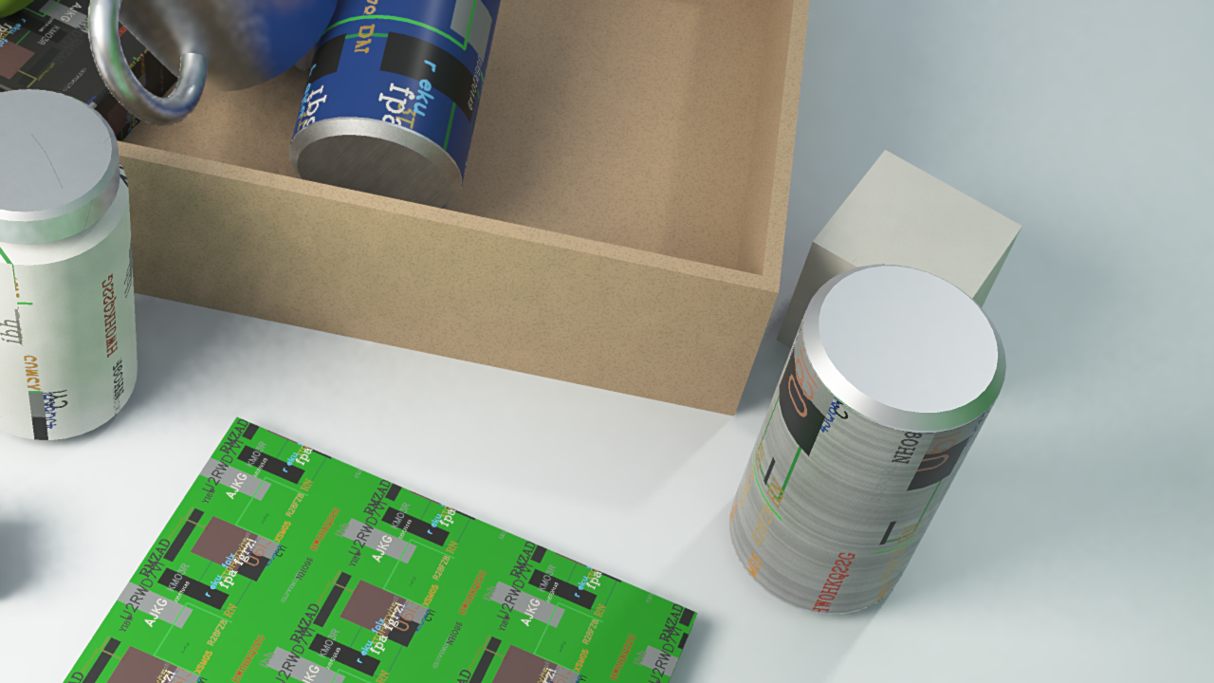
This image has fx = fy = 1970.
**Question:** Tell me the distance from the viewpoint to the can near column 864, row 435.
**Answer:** ~61.1 cm.

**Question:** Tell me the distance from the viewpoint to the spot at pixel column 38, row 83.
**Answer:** ~74.0 cm.

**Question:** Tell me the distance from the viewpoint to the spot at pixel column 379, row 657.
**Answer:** ~64.9 cm.

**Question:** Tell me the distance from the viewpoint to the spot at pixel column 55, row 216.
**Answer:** ~59.9 cm.

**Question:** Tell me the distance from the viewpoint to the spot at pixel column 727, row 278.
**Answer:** ~68.6 cm.

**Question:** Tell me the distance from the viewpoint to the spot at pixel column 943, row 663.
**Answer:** ~69.3 cm.

